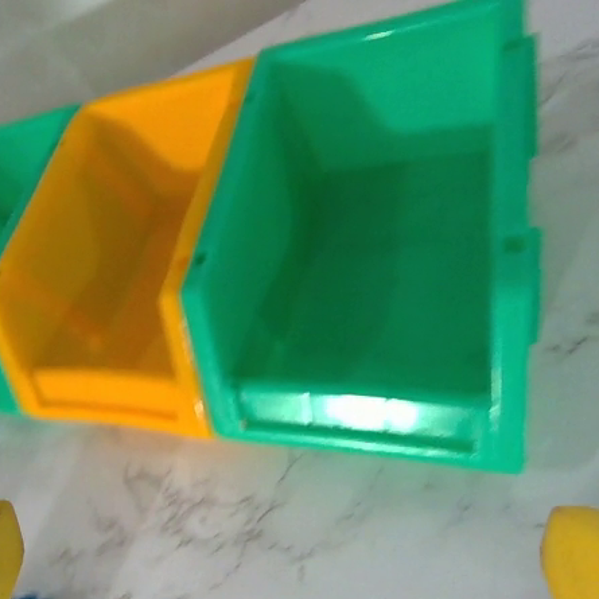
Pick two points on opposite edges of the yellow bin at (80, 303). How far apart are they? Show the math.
Physical size ≈ 18.0 cm
Edge pixels: (89, 420), (126, 91)
Apparent size = sqrt((126 - 89)^2 + (420 - 91)^2) = 331 px
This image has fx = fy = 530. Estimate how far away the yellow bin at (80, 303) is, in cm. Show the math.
Depth = focal length * physical size / apparent size = 530 * 18.0 / 331 = 28.8 cm
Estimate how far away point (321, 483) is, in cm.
23.0
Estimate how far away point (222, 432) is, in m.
0.22
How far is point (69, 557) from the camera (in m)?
0.27
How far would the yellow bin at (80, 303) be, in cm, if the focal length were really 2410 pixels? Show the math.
Depth = focal length * physical size / apparent size = 2410 * 18.0 / 331 = 131.1 cm
